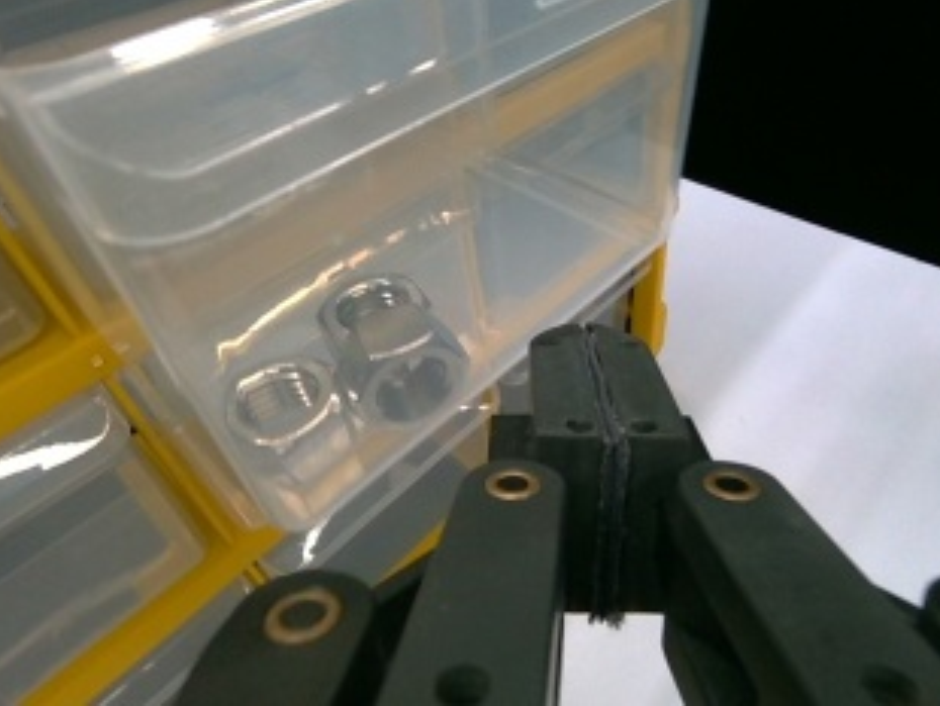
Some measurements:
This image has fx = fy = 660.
width check, the nut at pixel (401, 359) vs 6.3 centimeters: is it wider
A: No
B: Yes
A
Which of these two is further from the camera: the nut at pixel (401, 359), the organizer at pixel (40, 543)?
A: the nut
B: the organizer
A
